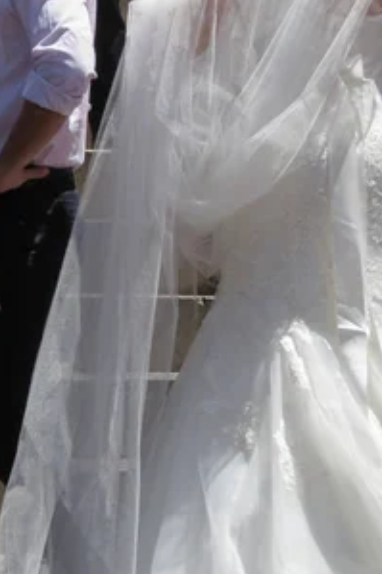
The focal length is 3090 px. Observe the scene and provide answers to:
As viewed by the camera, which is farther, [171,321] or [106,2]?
[106,2]

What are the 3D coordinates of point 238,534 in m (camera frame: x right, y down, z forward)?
(0.10, 0.54, 6.73)

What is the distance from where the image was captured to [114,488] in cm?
673

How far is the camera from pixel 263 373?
693 cm

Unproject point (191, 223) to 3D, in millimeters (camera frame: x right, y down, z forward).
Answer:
(0, -142, 6937)

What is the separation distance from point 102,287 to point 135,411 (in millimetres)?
297

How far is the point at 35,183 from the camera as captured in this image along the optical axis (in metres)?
7.42

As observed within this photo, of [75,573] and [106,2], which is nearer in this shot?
[75,573]

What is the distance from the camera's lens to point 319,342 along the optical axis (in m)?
6.98

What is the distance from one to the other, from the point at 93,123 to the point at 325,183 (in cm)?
372

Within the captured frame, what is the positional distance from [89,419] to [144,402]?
0.15m

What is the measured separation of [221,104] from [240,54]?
0.39ft

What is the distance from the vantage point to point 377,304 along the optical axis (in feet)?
23.5

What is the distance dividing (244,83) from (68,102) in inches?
18.5

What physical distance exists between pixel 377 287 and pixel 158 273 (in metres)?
0.61

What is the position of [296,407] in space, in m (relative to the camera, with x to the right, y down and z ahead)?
(0.24, 0.27, 6.89)

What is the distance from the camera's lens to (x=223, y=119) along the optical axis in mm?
6877

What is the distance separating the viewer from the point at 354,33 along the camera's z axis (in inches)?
273

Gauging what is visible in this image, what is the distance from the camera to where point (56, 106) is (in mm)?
7114

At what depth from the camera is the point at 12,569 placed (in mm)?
6667
